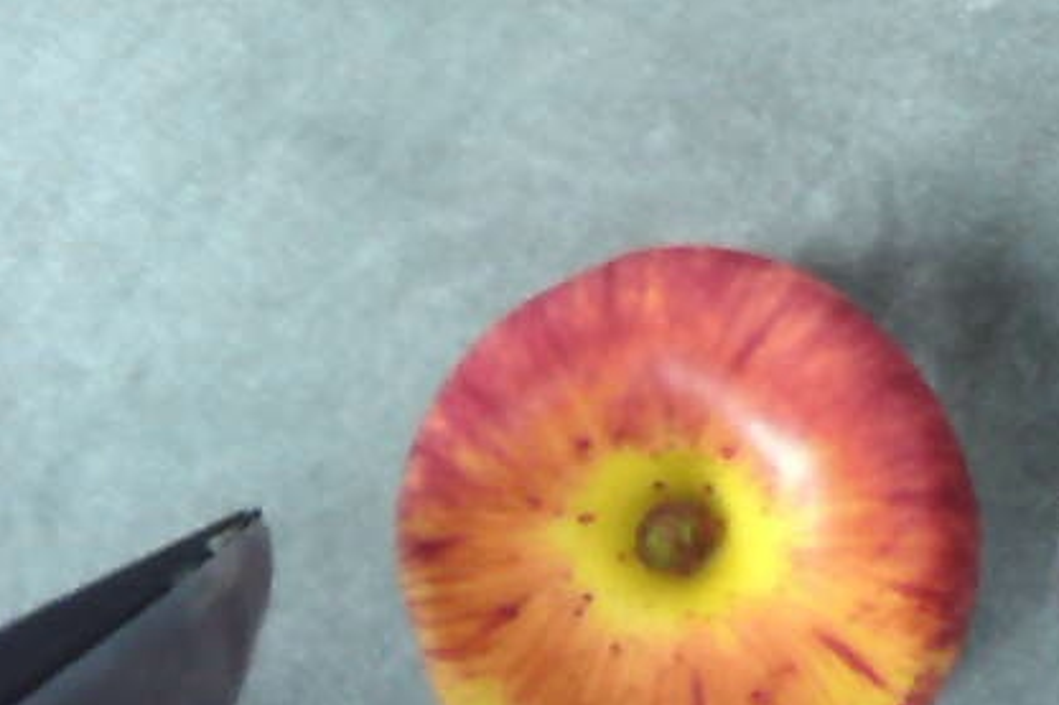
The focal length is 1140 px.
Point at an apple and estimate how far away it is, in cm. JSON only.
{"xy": [688, 525], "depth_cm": 11.7}
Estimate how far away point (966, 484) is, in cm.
11.8
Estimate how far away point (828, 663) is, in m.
0.11
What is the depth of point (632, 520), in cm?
12.0
